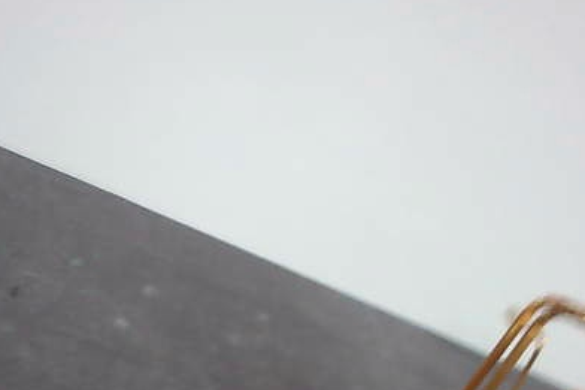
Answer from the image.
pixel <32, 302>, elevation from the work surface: 0 mm
